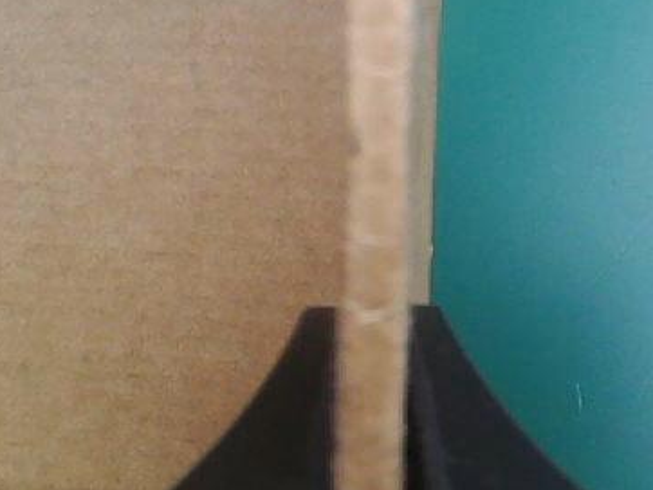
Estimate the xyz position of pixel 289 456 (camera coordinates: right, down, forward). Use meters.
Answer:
(-0.003, 0.019, 0.085)

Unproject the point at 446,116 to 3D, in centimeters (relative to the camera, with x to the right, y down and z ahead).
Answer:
(6.0, -6.4, 43.7)

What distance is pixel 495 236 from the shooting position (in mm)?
413

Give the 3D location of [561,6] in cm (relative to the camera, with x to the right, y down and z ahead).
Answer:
(11.7, -11.8, 42.8)

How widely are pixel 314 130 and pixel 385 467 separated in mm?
94

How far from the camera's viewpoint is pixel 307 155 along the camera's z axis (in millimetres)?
169

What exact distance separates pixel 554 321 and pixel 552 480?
0.323 metres

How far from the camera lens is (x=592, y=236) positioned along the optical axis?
0.397 m

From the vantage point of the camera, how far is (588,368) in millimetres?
384

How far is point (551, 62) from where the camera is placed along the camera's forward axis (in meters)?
0.424

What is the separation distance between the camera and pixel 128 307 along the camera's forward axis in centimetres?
18.3

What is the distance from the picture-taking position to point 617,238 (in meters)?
0.393

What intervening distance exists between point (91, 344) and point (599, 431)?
25.6 cm

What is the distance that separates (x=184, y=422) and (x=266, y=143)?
59mm

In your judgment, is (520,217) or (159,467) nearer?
(159,467)

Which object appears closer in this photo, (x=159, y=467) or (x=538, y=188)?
(x=159, y=467)

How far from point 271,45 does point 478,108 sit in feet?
0.921

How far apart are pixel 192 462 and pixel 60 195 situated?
60 millimetres

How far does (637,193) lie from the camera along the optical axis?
394 mm

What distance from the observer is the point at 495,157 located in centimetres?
42.2

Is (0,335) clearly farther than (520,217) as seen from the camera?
No
